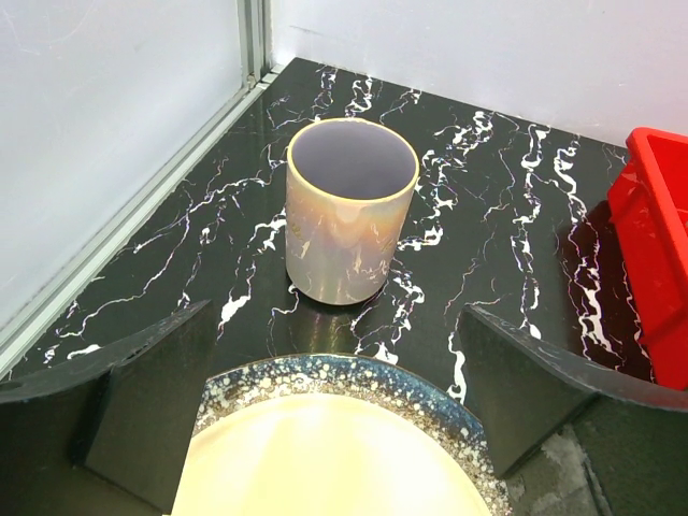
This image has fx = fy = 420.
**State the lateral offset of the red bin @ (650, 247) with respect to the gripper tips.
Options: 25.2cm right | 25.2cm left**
25.2cm right

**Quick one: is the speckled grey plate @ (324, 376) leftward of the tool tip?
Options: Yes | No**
Yes

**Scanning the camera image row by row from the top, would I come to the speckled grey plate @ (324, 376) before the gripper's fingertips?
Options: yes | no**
no

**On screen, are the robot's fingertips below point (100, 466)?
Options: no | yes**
no

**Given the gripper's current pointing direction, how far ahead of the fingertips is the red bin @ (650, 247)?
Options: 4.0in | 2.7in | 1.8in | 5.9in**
5.9in

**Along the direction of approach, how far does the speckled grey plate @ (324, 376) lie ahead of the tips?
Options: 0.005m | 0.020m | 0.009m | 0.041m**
0.041m

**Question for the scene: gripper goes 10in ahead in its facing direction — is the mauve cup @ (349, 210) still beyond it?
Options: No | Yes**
No

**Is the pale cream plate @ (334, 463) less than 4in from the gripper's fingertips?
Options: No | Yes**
No

